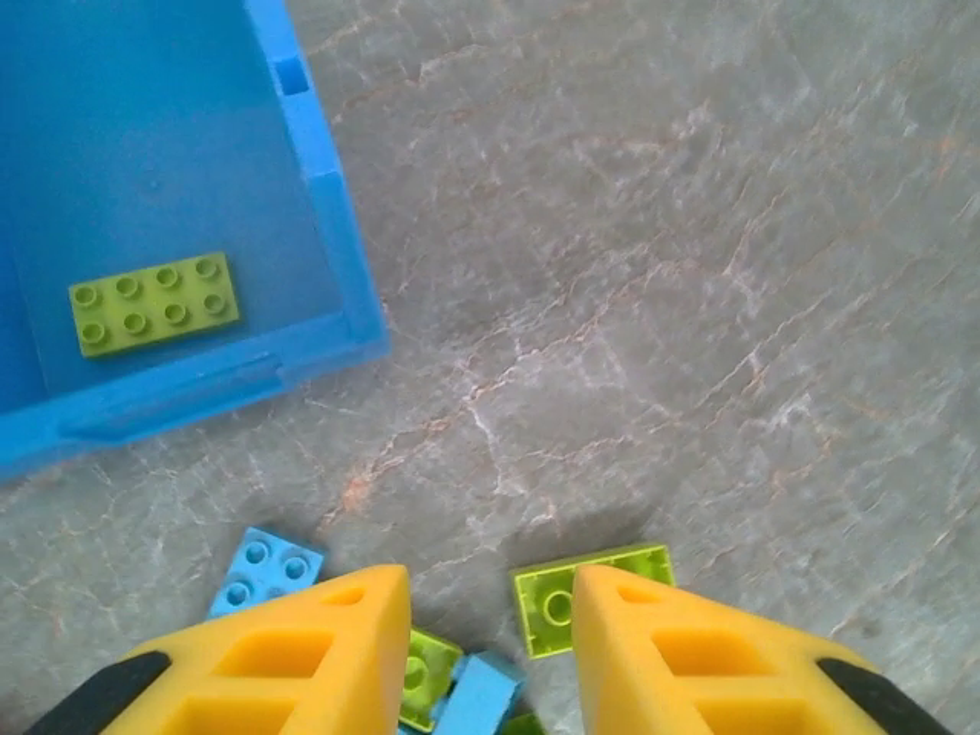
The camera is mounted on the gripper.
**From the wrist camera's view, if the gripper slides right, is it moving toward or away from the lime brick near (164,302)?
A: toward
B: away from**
B

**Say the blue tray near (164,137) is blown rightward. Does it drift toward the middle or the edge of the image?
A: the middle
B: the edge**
A

